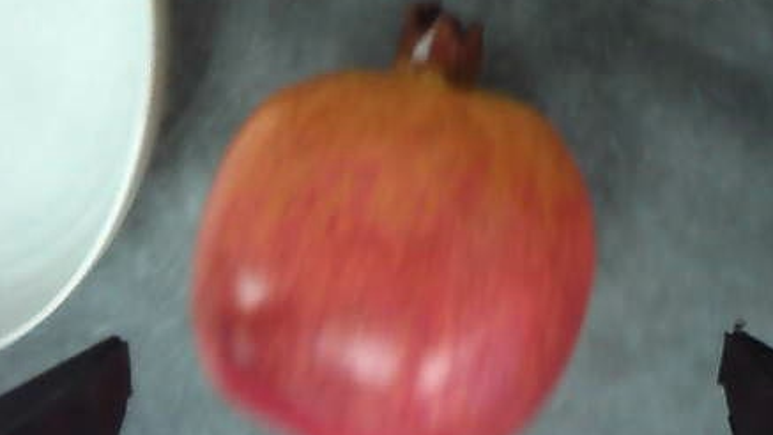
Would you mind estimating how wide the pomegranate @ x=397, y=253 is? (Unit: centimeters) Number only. 7.5
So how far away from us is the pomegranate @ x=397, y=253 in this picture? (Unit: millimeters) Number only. 125
